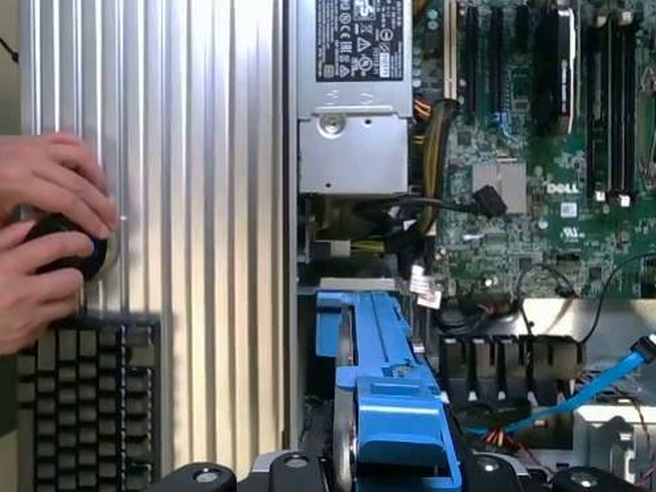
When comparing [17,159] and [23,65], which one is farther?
[23,65]

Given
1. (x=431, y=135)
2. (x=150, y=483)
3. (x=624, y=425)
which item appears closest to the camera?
(x=624, y=425)

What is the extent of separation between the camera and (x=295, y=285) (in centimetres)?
30.2

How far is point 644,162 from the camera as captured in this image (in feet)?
1.40

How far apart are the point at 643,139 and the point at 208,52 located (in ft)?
1.27

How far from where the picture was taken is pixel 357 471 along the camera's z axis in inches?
3.86

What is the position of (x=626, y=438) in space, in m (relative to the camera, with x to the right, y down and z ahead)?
(0.176, 0.113, 0.305)

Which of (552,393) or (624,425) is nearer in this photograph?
(624,425)

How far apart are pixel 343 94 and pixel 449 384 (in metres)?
0.22

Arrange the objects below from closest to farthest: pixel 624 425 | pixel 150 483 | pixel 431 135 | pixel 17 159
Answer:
pixel 624 425 → pixel 431 135 → pixel 17 159 → pixel 150 483

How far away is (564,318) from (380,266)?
17.5 centimetres

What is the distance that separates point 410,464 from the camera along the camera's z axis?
0.322 feet

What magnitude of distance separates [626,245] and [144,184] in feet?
1.41

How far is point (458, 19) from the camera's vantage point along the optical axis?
16.85 inches

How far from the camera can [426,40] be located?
16.93 inches

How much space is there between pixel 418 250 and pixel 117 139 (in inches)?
11.70

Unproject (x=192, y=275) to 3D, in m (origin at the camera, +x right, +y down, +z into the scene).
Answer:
(-0.125, 0.027, 0.486)

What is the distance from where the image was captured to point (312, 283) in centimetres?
34.5

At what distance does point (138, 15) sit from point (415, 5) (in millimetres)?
266

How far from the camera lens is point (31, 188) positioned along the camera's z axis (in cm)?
40.5

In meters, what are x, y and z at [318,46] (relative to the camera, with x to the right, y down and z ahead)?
(-0.006, -0.115, 0.296)

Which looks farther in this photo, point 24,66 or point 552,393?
point 24,66

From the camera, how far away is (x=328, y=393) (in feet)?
1.23
